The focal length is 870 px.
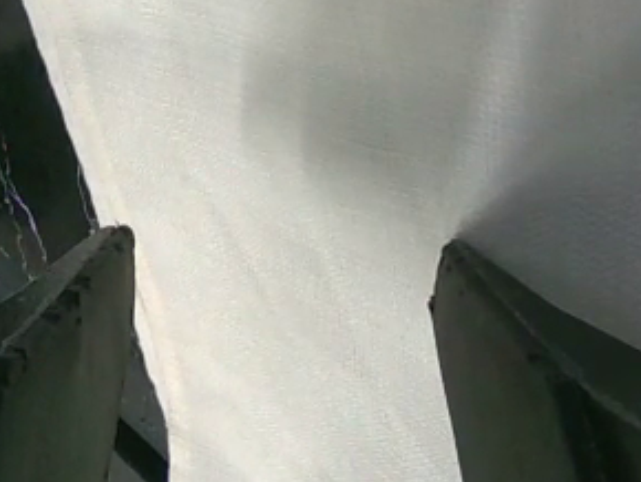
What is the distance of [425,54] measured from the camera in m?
0.131

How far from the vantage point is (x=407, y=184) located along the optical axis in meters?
0.150

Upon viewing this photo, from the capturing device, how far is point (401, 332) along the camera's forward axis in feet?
0.577

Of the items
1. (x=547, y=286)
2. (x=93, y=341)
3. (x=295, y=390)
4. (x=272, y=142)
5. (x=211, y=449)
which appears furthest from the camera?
(x=211, y=449)

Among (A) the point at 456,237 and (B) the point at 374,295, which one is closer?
(A) the point at 456,237

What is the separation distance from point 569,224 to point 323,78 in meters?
0.048

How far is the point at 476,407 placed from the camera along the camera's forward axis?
11.9 centimetres

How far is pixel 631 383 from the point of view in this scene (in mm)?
87

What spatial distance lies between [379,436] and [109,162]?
0.313 ft

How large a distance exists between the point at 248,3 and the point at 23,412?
87mm

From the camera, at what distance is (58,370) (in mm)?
105

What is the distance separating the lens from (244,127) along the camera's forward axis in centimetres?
17.3

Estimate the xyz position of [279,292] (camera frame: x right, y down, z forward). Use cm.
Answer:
(-0.9, 1.1, 20.0)

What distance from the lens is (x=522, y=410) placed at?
96 millimetres

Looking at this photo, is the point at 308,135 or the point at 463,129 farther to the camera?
the point at 308,135

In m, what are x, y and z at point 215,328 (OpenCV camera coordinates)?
(-0.028, 0.023, 0.231)

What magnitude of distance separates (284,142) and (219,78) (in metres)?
0.019

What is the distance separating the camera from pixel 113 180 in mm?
227

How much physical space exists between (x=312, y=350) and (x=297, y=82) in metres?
0.072

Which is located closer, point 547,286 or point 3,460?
point 3,460

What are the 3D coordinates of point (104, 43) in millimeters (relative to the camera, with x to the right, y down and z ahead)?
(-49, -45, 192)

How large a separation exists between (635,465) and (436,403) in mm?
116

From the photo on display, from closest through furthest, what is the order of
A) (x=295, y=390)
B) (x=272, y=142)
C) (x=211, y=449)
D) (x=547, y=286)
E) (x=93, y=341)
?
(x=93, y=341)
(x=547, y=286)
(x=272, y=142)
(x=295, y=390)
(x=211, y=449)
